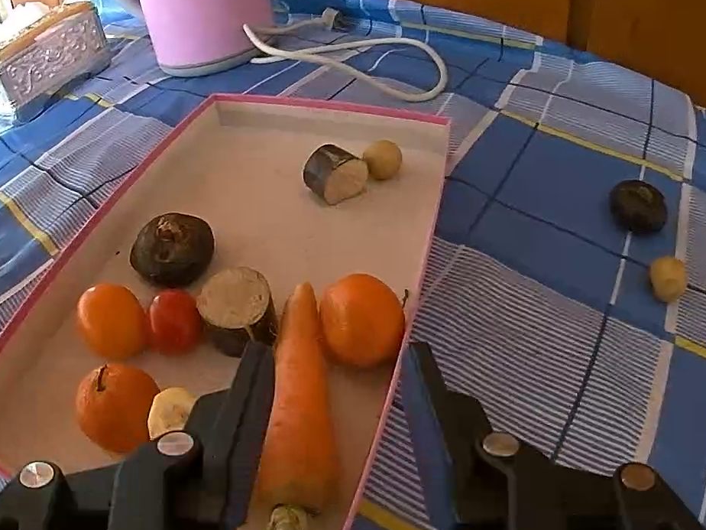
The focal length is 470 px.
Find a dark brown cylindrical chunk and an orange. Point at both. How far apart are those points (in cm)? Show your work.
Dark brown cylindrical chunk: at (234, 301), depth ~ 20.7 cm
Orange: at (361, 311), depth ~ 19.3 cm
Gap in the image plane ~ 5.7 cm
Depth gap = 20.7 - 19.3 = 1.4 cm
Straight-line distance = sqrt(gap in the image plane**2 + depth gap**2) = sqrt(5.7**2 + 1.4**2) = 5.9 cm
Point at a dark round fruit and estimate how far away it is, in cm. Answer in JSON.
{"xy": [637, 204], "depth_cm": 26.1}
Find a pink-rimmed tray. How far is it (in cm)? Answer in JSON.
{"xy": [230, 167], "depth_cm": 33.0}
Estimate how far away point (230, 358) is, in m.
0.215
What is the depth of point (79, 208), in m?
0.313
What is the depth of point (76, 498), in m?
0.064
